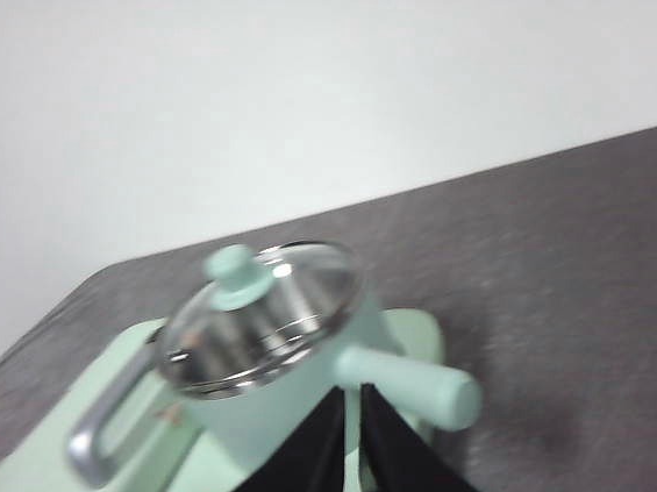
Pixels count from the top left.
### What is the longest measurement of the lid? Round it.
0.14 m.

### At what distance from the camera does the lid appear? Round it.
0.35 m.

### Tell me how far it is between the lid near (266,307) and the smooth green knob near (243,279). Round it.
0.03 m.

